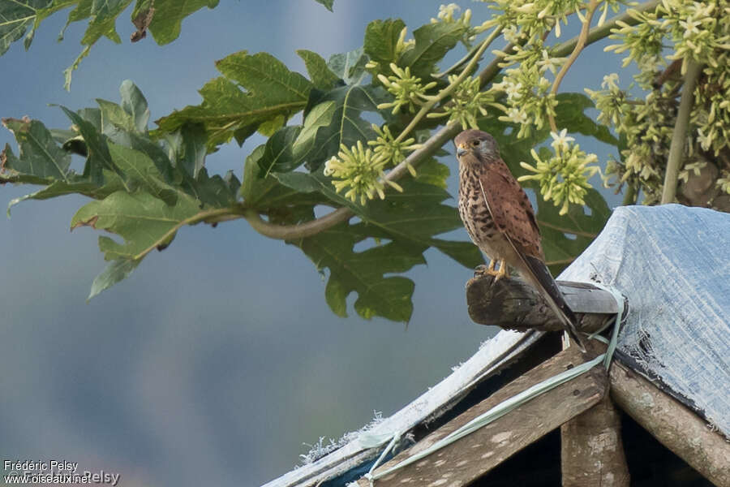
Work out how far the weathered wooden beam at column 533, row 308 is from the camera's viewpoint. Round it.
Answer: 5 feet.
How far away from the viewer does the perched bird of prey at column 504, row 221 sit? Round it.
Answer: 5 feet.
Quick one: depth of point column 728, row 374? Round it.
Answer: 5 feet.
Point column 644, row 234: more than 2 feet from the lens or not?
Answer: Yes.
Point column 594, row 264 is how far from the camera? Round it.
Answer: 5 feet.
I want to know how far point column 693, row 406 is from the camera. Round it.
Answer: 5 feet.
